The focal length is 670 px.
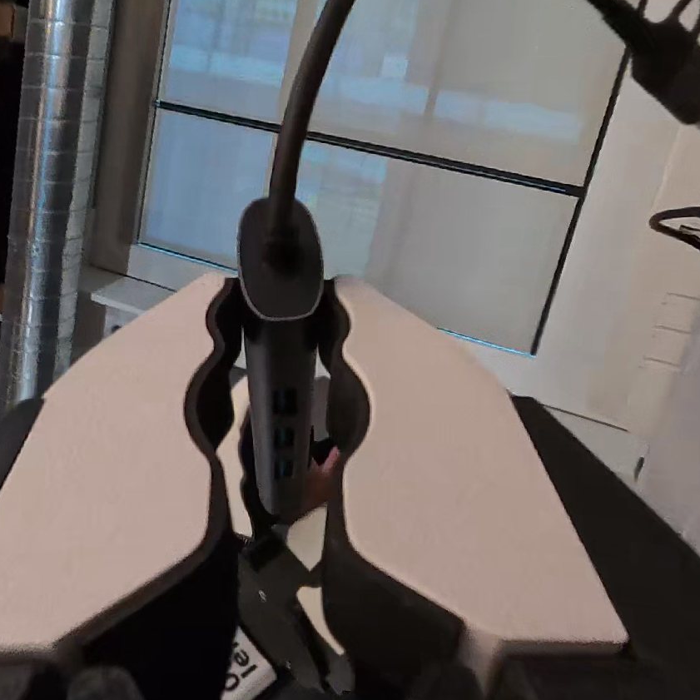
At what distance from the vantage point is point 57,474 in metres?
0.080

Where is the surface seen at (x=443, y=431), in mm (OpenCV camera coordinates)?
(12, 10, 91)

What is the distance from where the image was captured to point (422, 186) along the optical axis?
297.2 centimetres

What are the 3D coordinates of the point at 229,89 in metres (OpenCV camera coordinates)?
(-0.591, -1.250, 3.093)

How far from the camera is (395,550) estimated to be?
0.245 feet

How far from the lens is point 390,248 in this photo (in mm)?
3080

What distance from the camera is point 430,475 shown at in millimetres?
84

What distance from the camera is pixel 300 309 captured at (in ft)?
0.392

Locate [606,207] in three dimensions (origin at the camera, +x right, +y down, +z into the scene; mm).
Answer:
(993, -574, 2743)

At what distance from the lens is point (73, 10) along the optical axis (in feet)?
7.860

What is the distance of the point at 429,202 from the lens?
2984 mm

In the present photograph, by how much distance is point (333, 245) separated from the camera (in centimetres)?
315.3
